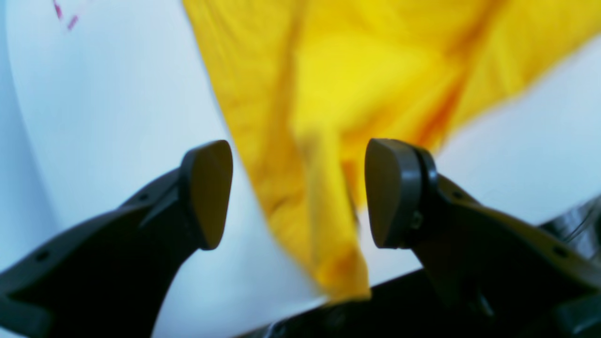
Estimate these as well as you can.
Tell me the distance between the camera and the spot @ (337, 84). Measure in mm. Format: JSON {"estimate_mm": 180}
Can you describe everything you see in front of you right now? A rumpled yellow cloth is spread across a pale, whitish surface, and it looks a bit blurry. Two black gripper fingers reach in from the lower left and lower right, on either side of a part of the cloth. There are small pinkish-red marks at the upper left, and a dark area along the bottom right.
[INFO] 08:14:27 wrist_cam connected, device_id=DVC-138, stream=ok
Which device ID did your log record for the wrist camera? The log recorded the device ID DVC-138.
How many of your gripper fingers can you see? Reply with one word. Two
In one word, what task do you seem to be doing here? Folding
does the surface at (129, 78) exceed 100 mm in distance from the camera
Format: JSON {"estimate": true}
